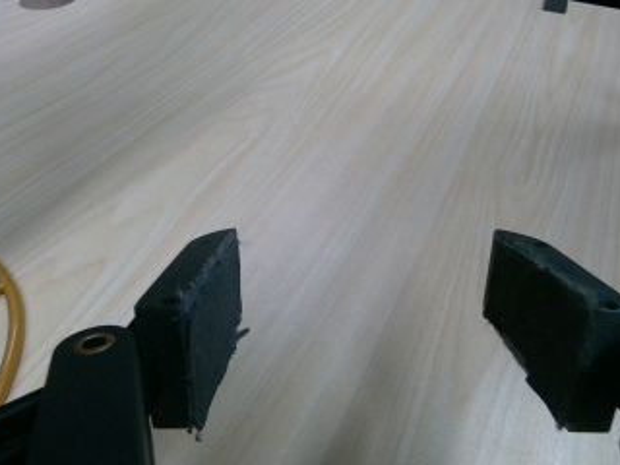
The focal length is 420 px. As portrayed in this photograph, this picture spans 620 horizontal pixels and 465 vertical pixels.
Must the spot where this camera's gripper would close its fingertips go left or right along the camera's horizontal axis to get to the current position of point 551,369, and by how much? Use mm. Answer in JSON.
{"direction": "right", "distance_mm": 30}

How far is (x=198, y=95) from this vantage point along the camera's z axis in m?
0.29

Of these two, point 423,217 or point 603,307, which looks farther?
point 423,217

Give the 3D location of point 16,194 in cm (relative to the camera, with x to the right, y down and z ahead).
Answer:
(-15.6, -2.0, 22.7)

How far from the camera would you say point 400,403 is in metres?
0.15

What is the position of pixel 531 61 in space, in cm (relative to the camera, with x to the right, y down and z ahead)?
(17.7, -13.7, 32.6)

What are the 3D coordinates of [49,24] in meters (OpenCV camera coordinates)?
(-0.222, -0.178, 0.363)

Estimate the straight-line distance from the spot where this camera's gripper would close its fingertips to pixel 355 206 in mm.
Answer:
111

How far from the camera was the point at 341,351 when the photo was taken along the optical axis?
167 millimetres

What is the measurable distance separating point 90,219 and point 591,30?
431mm

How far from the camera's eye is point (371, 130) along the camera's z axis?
264mm

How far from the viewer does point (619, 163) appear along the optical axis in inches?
9.55

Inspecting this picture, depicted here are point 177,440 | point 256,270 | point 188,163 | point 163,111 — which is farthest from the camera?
point 163,111

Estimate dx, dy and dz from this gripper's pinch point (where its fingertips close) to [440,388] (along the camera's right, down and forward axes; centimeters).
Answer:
(3.5, 5.3, 4.4)

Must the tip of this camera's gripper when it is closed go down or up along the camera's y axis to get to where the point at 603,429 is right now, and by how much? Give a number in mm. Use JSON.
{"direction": "down", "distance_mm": 28}

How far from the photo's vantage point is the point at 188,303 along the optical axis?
0.07m

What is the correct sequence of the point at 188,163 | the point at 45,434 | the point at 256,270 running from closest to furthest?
the point at 45,434, the point at 256,270, the point at 188,163

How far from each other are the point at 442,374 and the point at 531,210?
0.11m

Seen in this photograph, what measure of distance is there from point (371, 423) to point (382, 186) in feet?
0.41

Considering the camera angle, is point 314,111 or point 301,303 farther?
point 314,111

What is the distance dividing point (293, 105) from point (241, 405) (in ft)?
0.65

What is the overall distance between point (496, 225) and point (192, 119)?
19.4cm

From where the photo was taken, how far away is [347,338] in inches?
6.73

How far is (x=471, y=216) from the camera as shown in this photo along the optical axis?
215mm

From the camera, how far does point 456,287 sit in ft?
0.61

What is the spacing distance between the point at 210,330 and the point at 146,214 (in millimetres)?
152
